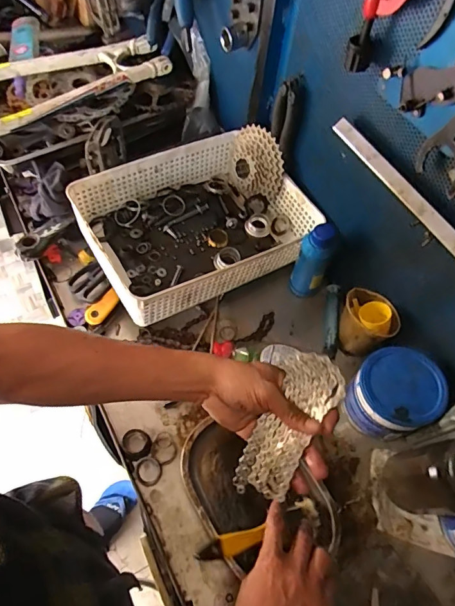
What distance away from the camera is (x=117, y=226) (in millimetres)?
694

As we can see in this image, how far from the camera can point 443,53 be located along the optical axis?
0.411 metres

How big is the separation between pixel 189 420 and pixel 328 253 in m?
0.306

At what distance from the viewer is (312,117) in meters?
0.623

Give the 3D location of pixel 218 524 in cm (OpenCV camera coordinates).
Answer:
(-1.3, 27.3, 51.4)

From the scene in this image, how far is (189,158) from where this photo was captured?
729mm

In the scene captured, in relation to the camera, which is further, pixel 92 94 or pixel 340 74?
pixel 92 94

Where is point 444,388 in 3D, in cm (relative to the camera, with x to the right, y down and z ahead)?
(26.4, 10.6, 54.3)

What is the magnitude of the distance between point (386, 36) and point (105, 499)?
1300mm

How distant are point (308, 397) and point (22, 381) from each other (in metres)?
0.292

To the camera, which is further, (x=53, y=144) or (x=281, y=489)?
(x=53, y=144)

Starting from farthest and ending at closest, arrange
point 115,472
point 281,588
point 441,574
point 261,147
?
point 115,472 → point 261,147 → point 441,574 → point 281,588

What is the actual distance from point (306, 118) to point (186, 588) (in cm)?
64.3

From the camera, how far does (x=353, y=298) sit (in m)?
0.639

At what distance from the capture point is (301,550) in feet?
1.499

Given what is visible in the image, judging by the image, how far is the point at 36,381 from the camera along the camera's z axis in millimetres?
398

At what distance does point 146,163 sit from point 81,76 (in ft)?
0.855

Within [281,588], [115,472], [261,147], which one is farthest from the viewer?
[115,472]

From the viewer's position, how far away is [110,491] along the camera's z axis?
1.276 metres

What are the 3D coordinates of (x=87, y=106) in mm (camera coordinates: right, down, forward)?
(-244, -339, 731)

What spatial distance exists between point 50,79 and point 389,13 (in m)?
0.616

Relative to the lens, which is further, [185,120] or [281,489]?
[185,120]

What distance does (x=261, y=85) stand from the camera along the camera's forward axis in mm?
666
